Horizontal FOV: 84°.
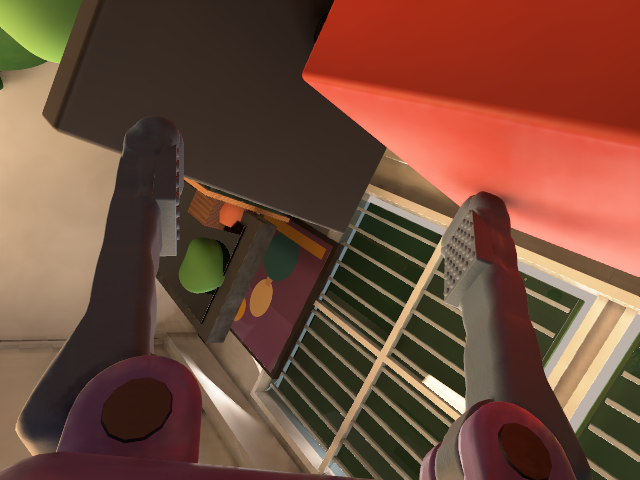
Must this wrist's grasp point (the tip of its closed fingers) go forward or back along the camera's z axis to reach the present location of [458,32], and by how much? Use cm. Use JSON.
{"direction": "back", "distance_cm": 6.4}

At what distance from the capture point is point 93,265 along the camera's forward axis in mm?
2756

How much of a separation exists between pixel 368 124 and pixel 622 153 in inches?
2.79

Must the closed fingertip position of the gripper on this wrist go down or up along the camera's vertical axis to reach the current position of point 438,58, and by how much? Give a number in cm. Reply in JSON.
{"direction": "up", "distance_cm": 1.7}

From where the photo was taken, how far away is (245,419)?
111.61 inches

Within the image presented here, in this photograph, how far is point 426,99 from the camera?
0.073m

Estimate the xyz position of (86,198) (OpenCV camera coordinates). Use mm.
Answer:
(-1651, -293, 2535)

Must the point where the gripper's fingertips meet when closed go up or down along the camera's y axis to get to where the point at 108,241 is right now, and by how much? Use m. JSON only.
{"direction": "down", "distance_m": 0.020}

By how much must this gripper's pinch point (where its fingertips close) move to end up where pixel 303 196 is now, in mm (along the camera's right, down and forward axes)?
(-13, -10, 108)

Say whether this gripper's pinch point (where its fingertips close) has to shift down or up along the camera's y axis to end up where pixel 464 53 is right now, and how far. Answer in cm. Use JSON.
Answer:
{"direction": "up", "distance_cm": 1.7}

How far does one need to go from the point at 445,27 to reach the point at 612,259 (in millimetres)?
123

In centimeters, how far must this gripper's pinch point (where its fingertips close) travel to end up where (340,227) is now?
15.0

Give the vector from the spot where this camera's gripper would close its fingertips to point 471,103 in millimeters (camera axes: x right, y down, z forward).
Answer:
(26, -6, -68)

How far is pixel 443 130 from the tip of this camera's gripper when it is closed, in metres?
0.057

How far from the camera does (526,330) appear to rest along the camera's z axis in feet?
0.291

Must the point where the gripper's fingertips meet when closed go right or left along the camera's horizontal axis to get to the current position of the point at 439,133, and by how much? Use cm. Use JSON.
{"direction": "right", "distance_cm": 2.7}

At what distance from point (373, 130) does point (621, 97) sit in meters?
0.073

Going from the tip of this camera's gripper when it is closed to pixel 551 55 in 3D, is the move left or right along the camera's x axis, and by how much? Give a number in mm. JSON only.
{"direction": "right", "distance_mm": 36}

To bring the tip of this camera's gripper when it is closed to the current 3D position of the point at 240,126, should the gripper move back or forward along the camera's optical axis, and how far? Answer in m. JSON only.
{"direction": "forward", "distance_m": 0.057}

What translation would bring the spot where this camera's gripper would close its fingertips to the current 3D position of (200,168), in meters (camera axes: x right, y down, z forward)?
(-0.064, -0.018, 0.052)
